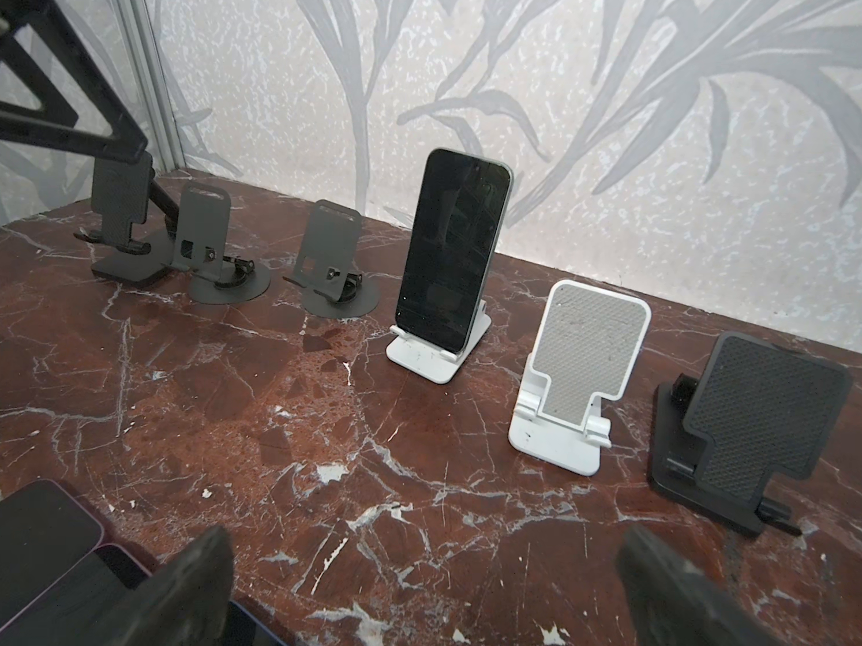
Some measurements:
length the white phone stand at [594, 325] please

0.122 metres

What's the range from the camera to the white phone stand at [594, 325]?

0.270 metres

